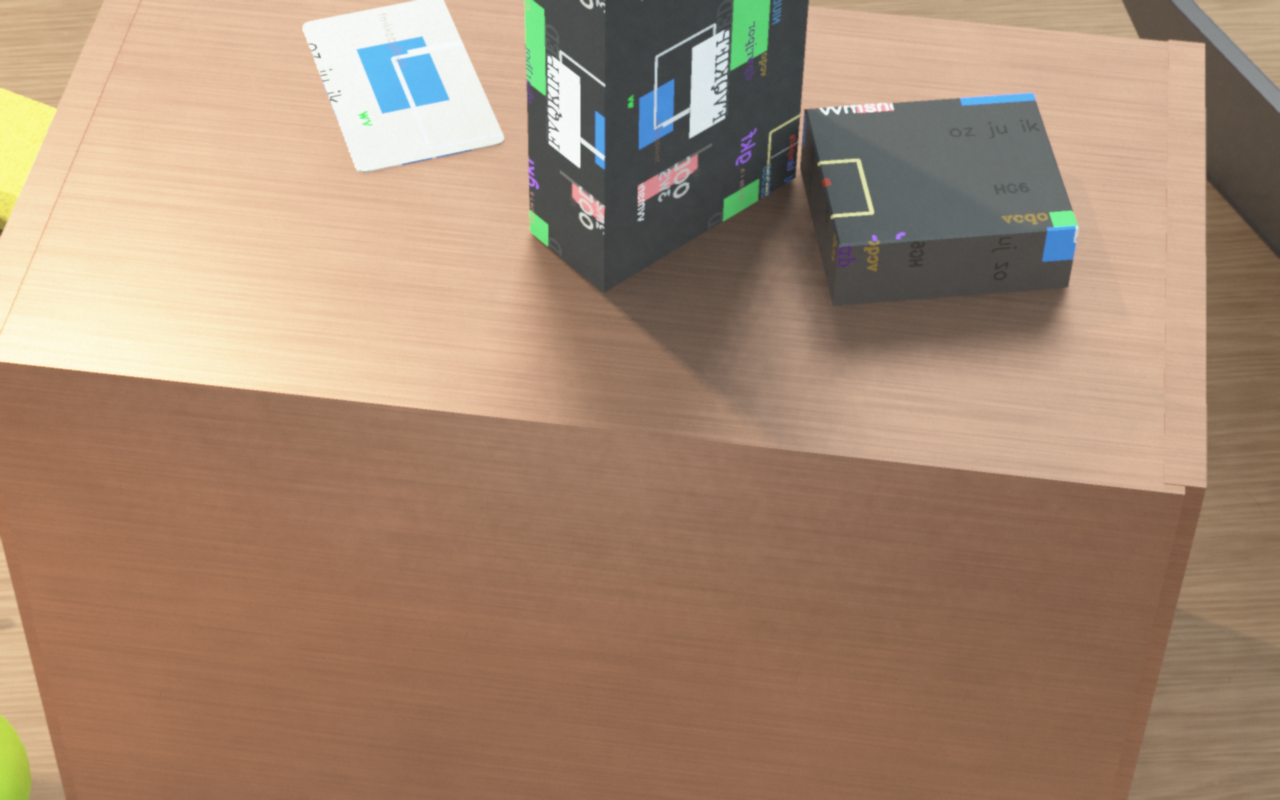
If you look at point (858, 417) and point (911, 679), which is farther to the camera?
point (911, 679)

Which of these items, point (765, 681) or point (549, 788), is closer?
point (765, 681)

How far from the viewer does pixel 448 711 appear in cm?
99.3

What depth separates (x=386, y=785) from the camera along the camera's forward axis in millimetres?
1034

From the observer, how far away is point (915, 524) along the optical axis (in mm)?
880

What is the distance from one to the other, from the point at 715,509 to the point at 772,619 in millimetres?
58

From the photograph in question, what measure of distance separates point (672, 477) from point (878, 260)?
3.92 inches

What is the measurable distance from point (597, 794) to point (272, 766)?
4.97 inches

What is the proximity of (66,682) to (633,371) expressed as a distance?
274 mm

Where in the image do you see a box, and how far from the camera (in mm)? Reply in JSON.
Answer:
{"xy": [936, 199], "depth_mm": 901}

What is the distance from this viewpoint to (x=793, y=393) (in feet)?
2.89

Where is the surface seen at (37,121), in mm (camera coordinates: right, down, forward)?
(-306, -142, 1373)

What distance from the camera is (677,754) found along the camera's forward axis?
0.99 meters

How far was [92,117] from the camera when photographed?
3.173ft

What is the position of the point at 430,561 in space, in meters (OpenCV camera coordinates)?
(-0.072, 0.056, 0.930)

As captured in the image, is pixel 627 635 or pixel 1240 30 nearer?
pixel 627 635

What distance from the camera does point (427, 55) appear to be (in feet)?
3.25

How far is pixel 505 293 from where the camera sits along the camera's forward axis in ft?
2.98
